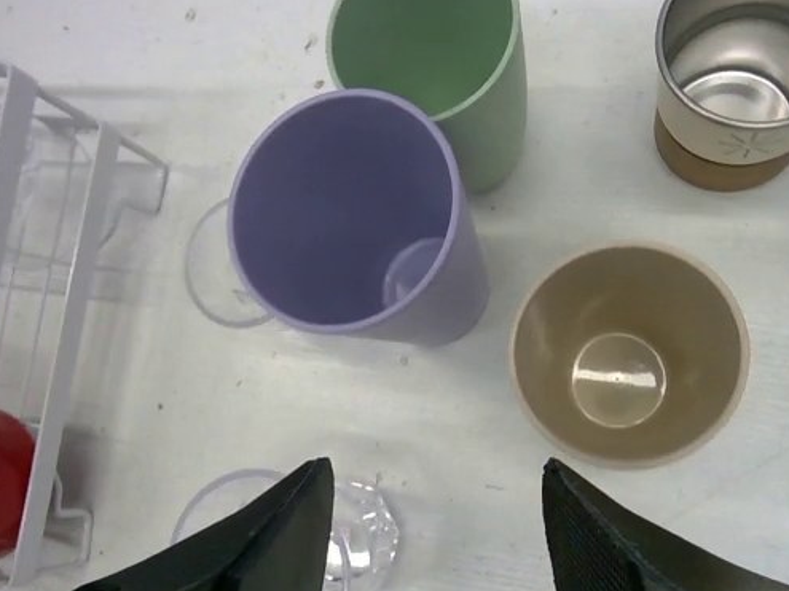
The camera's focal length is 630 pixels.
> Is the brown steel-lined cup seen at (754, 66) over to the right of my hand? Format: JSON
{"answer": true}
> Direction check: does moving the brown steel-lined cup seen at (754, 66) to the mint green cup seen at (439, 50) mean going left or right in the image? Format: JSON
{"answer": "left"}
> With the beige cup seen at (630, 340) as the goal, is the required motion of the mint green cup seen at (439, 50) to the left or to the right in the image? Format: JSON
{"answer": "right"}
